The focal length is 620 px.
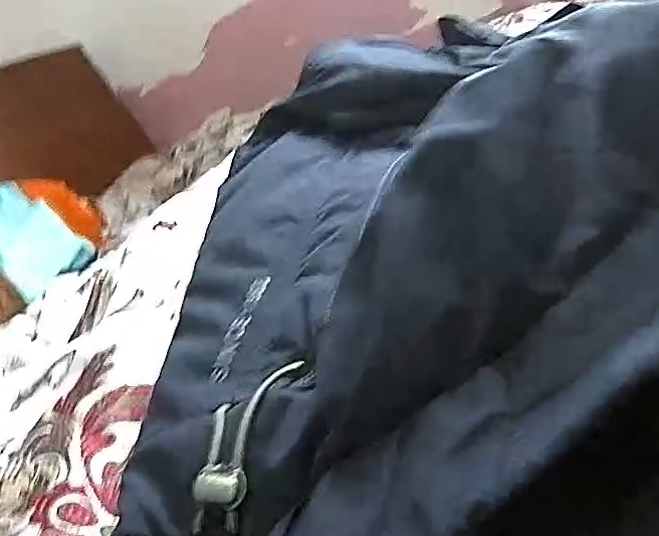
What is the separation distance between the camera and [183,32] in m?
1.659

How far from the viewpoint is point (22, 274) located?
3.101 feet

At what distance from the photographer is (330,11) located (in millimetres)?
1520

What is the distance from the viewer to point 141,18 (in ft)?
5.466

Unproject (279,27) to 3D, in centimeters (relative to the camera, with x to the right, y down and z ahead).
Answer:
(-11.8, -65.3, 158.0)

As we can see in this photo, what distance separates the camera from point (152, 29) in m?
1.678

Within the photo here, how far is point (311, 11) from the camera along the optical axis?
1.537 metres

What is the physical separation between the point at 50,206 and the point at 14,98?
0.487 m

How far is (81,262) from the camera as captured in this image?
41.30 inches

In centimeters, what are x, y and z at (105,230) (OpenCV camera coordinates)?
(-46.1, -8.7, 123.0)

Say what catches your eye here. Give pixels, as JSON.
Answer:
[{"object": "floral bedspread", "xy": [28, 443]}, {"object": "large dark navy jacket", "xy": [520, 242]}]

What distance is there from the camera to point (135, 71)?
5.735 feet
